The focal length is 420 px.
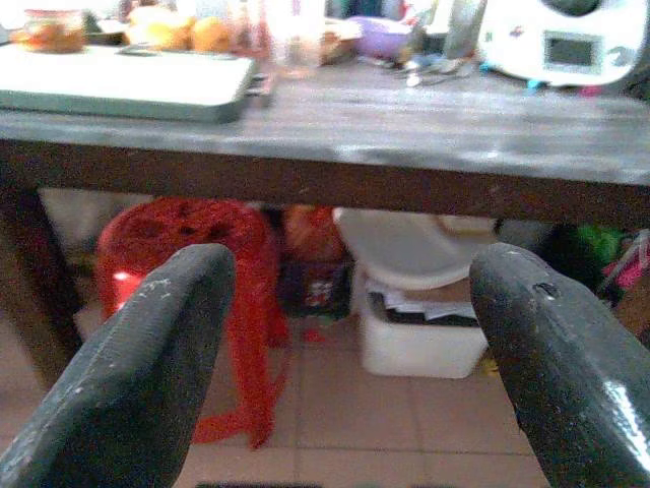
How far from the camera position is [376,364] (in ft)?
3.346

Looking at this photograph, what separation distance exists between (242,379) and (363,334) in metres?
0.365

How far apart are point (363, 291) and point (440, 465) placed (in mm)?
412

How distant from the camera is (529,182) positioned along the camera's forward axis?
18.55 inches

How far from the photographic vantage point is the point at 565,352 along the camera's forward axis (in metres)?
0.063

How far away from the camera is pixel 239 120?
48.3 cm

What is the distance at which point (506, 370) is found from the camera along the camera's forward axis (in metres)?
0.084

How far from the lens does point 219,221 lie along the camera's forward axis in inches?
29.64

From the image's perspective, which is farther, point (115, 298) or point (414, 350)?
point (414, 350)

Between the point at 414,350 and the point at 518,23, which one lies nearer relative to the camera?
the point at 518,23

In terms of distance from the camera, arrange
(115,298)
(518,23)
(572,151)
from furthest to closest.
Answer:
(518,23) → (115,298) → (572,151)

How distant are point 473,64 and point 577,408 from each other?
94.7 centimetres

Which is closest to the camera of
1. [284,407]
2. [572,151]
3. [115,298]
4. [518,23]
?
[572,151]

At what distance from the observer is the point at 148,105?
1.495 feet

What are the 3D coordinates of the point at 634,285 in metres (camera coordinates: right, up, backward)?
(0.508, -0.068, -0.695)

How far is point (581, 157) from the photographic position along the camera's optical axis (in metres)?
0.482

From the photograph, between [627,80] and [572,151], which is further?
[627,80]

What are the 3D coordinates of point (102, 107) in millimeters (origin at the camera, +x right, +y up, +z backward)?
(-253, 151, -454)

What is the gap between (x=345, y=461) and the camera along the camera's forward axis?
876 millimetres

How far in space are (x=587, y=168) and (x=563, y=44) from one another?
44.5cm

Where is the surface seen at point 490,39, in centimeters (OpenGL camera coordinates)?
(32.1, 41.5, -83.6)

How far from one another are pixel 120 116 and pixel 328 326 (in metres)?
0.818

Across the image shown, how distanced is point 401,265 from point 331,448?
428 mm
